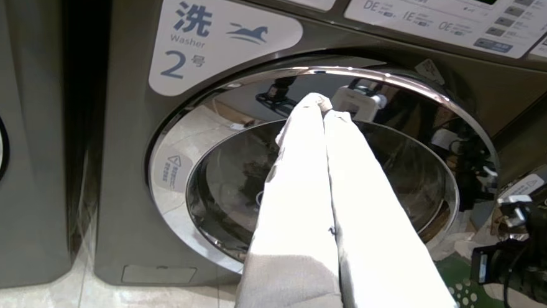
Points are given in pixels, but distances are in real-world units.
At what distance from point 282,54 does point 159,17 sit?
148 mm

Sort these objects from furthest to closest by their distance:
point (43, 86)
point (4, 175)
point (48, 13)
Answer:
point (4, 175) → point (43, 86) → point (48, 13)

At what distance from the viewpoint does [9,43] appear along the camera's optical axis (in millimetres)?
458

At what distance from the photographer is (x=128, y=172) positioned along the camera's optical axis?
2.184ft

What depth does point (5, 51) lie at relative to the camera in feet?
1.516

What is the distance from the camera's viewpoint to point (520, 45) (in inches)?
20.41

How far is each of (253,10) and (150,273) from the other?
0.768 metres

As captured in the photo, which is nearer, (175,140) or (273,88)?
(273,88)

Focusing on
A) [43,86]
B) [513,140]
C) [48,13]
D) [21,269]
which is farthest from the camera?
[21,269]

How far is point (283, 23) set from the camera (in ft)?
1.491

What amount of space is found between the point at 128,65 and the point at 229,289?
31.97 inches

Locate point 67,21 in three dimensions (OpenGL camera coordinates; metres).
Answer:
(-0.252, 0.162, -0.495)

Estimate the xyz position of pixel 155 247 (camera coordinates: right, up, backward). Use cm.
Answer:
(-25.5, -20.0, -89.0)

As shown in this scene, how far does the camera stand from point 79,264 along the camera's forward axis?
108.4cm

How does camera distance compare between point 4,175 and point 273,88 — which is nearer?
point 273,88

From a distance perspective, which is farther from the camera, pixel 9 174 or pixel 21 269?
pixel 21 269

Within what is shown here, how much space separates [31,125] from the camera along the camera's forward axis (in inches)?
22.35

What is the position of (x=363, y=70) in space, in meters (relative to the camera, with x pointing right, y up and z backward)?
(0.107, 0.102, -0.483)

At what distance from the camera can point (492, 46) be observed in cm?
51.3

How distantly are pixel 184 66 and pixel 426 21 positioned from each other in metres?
0.294

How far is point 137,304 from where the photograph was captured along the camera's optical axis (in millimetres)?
1072

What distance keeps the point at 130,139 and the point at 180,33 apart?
0.697 feet

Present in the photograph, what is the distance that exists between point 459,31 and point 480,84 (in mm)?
133
